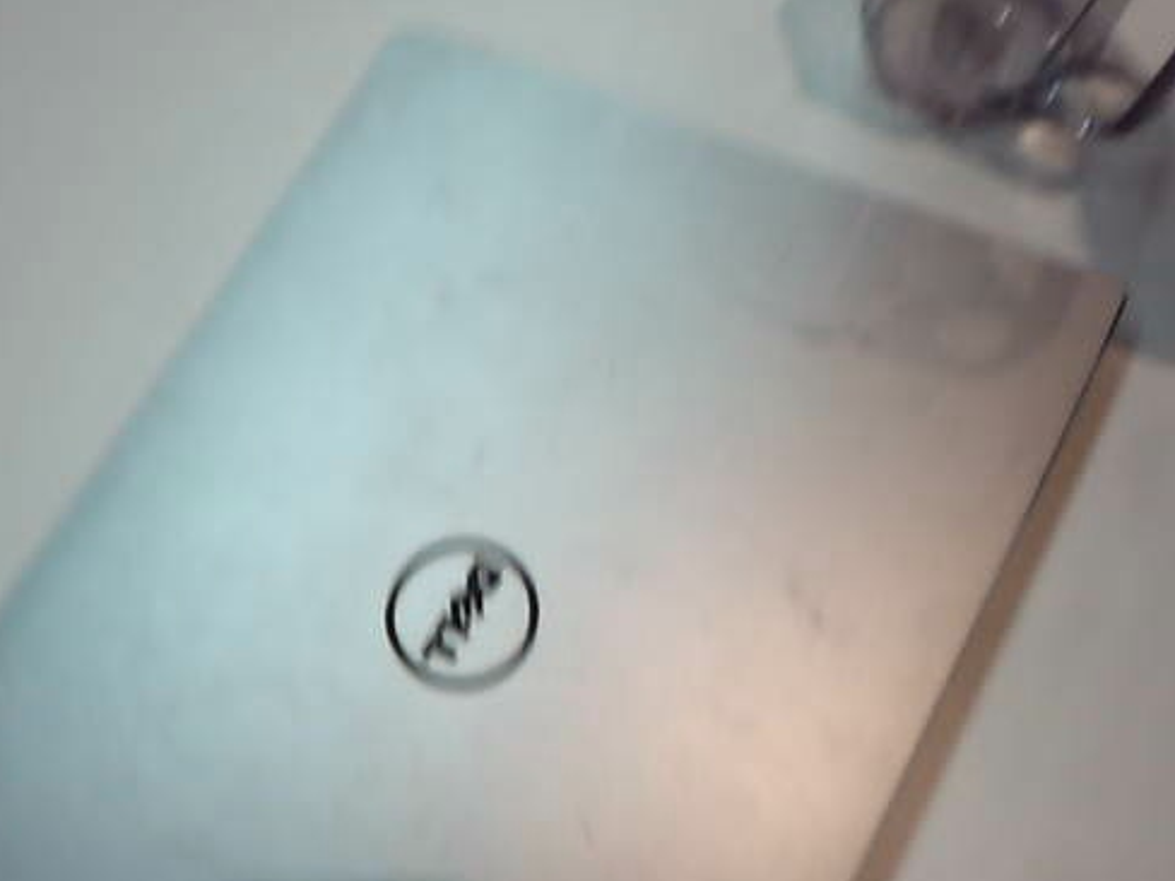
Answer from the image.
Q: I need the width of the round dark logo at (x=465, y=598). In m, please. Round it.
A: Looks like 0.04 m.
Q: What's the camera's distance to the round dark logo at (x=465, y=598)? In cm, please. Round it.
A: 28 cm or so.
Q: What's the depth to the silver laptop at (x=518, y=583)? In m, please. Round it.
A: The silver laptop at (x=518, y=583) sits about 0.28 m away.
